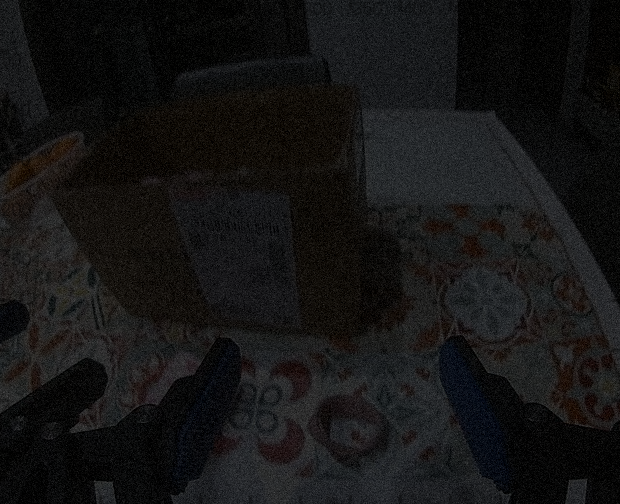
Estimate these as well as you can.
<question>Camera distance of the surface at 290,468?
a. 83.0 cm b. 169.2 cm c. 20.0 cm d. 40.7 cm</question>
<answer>c</answer>
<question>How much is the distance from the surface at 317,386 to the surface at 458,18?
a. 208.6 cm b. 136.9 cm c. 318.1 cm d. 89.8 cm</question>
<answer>b</answer>
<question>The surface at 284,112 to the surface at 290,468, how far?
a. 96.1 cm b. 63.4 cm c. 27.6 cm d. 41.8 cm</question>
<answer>c</answer>
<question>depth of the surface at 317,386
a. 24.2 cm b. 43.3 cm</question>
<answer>a</answer>
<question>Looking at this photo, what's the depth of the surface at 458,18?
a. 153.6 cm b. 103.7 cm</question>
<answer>b</answer>
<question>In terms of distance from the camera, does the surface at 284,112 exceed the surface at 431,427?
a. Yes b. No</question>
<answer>a</answer>
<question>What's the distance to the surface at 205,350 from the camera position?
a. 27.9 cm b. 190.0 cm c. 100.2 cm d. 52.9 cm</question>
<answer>a</answer>
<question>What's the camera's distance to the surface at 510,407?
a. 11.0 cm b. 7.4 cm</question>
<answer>b</answer>
